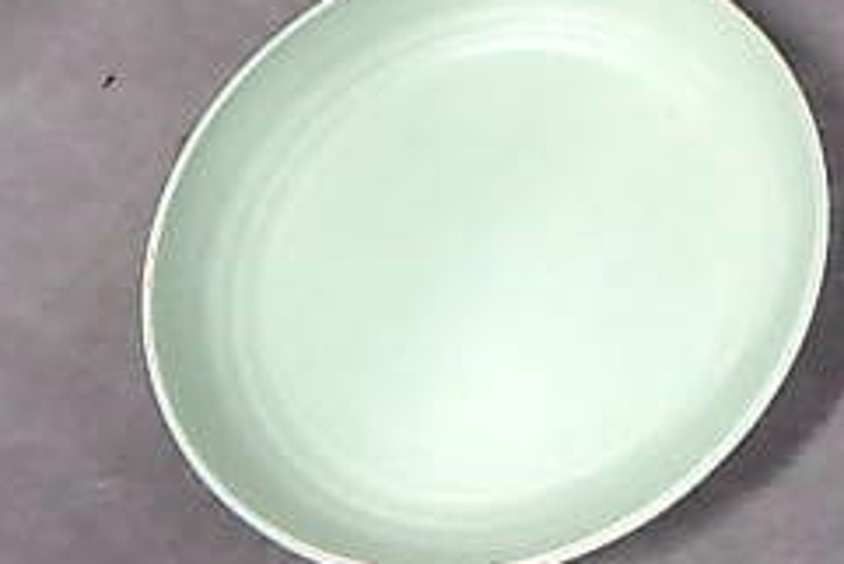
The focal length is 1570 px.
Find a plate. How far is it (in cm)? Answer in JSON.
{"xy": [492, 253], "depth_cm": 45.6}
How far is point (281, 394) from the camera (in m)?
0.458
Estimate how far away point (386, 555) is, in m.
0.413
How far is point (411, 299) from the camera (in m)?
0.459
